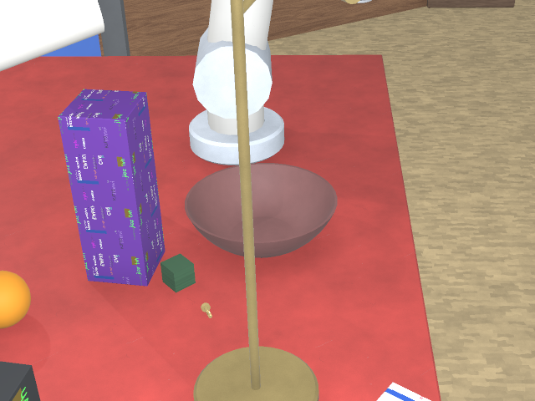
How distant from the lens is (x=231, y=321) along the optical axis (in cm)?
83.0

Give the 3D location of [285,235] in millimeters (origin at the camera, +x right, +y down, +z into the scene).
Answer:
(22, 42, 956)

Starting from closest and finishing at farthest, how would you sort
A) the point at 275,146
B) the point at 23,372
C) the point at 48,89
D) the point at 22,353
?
the point at 23,372
the point at 22,353
the point at 275,146
the point at 48,89

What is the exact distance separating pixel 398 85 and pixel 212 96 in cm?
200.8

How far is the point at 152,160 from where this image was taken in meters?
0.870

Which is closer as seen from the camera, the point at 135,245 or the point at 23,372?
the point at 23,372

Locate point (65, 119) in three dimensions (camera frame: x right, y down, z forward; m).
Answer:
(-0.200, -0.081, 0.789)

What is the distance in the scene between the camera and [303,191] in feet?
3.250

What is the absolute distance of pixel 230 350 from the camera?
2.597 feet

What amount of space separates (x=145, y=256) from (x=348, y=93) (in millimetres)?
574

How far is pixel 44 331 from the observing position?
0.825 metres

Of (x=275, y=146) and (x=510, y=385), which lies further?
(x=510, y=385)

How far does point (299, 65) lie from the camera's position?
1.425 metres

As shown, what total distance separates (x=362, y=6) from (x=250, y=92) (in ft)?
8.701

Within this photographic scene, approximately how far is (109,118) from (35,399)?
0.279 meters

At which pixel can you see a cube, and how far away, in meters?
(177, 272), 0.863 meters

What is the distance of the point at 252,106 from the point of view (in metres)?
1.078

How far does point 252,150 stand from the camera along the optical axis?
1104 millimetres
